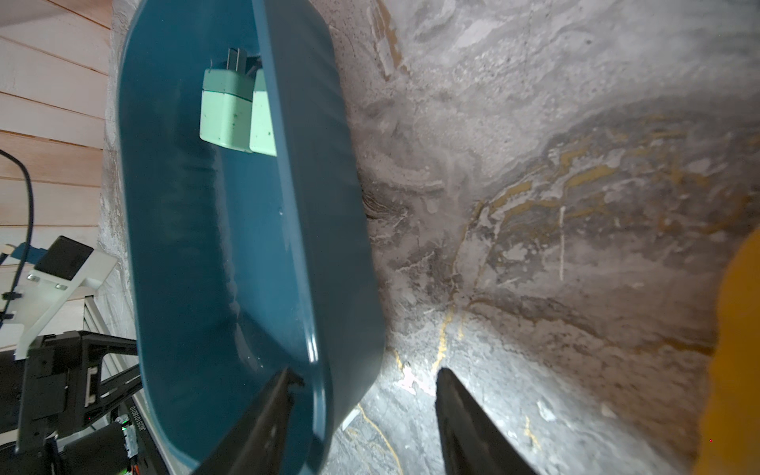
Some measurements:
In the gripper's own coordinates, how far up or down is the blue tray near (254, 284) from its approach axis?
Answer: 3.3 centimetres down
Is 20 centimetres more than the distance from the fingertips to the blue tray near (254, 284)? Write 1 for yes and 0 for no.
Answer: 1
